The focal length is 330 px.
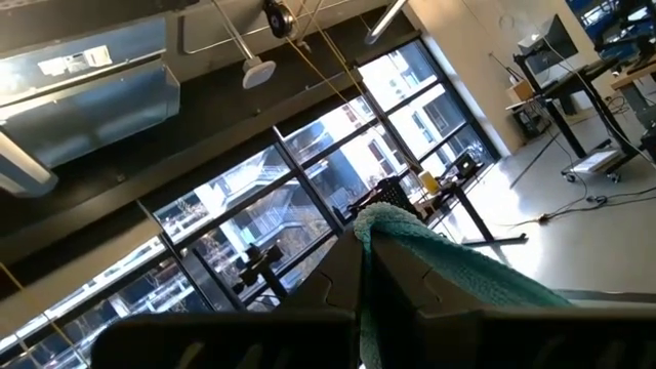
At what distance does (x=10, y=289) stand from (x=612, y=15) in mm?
5364

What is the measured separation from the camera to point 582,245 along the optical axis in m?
2.410

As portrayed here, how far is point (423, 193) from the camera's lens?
3.127 m

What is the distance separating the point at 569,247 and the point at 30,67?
351.9 centimetres

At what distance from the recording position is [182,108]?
117.33 inches

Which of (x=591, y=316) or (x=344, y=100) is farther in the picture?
(x=344, y=100)

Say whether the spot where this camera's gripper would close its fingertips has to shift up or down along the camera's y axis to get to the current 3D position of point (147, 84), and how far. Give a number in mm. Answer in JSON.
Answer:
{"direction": "up", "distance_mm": 676}

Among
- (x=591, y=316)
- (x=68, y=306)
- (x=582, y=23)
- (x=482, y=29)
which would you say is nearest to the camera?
(x=591, y=316)

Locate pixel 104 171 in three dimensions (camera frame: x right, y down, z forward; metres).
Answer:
(-1.820, -0.106, 2.602)

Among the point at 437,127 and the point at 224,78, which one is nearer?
the point at 224,78

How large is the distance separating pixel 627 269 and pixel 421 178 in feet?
5.171

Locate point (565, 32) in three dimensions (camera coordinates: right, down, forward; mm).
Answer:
(2159, -1426, 3059)

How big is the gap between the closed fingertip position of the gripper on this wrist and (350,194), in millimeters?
3687

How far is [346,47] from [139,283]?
3.292m

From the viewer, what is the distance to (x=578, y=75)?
9.669 ft

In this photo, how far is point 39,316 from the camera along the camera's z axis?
2426mm

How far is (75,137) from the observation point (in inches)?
85.45

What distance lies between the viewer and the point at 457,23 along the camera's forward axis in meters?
4.286

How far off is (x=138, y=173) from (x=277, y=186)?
50.70 inches

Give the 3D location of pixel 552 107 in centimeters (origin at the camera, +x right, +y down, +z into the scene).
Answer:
(223.0, -79.4, 334.3)

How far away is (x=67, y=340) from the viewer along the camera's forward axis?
2.591 m

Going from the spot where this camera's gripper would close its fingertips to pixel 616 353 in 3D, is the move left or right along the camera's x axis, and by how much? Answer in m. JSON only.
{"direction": "right", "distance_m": 0.021}

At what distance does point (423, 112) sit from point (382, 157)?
93.2cm

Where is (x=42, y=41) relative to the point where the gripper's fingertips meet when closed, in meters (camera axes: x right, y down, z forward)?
(-1.344, -0.676, 1.394)

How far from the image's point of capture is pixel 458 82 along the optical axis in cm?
441.2

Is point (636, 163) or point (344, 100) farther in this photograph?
point (344, 100)

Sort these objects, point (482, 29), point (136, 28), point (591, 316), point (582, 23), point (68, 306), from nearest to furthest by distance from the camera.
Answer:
point (591, 316)
point (136, 28)
point (68, 306)
point (582, 23)
point (482, 29)
